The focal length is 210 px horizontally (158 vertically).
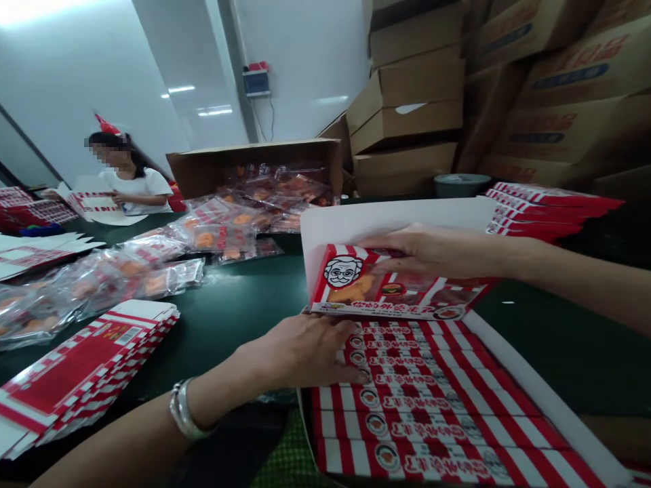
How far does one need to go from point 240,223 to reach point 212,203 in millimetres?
188

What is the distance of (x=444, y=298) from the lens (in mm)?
330

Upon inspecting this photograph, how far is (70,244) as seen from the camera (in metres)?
0.78

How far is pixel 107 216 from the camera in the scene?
109.6 cm

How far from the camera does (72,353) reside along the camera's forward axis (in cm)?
30.8

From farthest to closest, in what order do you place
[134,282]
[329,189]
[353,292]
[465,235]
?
[329,189] > [134,282] > [353,292] > [465,235]

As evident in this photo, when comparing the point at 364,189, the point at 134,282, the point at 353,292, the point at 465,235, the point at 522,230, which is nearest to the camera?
the point at 465,235

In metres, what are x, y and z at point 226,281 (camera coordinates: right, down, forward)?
(-0.292, 0.148, 0.589)

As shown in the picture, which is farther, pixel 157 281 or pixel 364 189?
pixel 364 189

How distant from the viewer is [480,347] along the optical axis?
297 mm

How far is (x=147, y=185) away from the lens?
1.18 m

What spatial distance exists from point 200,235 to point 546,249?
77.2 cm

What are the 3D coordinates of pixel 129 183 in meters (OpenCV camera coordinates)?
(-1.207, -0.500, 1.122)

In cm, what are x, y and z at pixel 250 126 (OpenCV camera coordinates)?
(-60.8, -127.0, 163.7)

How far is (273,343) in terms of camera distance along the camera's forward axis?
20.7cm

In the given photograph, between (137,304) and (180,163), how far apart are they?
67.2 centimetres

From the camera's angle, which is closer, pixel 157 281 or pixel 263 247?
pixel 157 281

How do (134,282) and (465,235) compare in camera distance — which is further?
(134,282)

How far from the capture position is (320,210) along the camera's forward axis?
249 mm

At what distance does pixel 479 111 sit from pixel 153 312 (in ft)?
5.62

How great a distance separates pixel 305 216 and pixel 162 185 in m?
1.54

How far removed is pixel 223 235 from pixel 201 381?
62.2 cm

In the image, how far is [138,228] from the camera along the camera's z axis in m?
1.14
